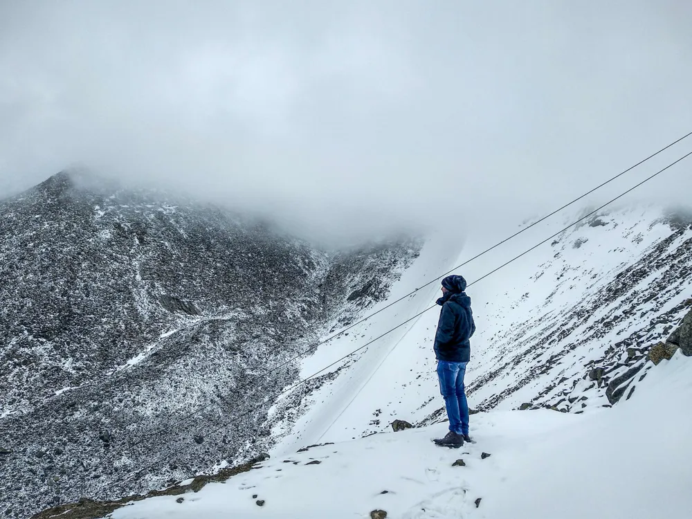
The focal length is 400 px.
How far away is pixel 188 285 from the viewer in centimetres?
4097

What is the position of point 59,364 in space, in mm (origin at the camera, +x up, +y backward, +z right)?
(-7699, -29203, -21065)

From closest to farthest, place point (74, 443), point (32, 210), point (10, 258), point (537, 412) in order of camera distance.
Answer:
point (537, 412) < point (74, 443) < point (10, 258) < point (32, 210)

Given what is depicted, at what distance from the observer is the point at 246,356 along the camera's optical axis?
34562 mm

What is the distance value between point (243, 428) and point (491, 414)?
72.2 feet

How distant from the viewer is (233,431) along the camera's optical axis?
88.2 feet

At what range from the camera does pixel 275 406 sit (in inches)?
1176

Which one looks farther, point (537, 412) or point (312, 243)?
point (312, 243)

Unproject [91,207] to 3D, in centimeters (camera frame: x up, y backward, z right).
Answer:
(587, -4525, -2894)

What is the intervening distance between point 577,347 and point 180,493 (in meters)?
15.7

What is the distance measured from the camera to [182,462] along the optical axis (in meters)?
23.5

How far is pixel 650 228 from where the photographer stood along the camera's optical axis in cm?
2709

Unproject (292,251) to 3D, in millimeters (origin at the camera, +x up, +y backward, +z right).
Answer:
(1098, -54875, -7401)

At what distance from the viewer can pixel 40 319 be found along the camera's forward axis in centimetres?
3153

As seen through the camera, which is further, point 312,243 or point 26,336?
point 312,243

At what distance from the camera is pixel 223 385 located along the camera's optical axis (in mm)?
31031

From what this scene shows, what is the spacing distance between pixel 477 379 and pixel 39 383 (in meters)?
29.2

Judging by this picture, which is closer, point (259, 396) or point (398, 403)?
point (398, 403)

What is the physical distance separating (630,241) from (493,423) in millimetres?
25560

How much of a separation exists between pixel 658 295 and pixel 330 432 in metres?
18.2

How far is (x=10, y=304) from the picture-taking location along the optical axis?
3189 cm

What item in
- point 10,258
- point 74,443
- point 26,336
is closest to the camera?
point 74,443

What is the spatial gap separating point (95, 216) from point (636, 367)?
49485 mm
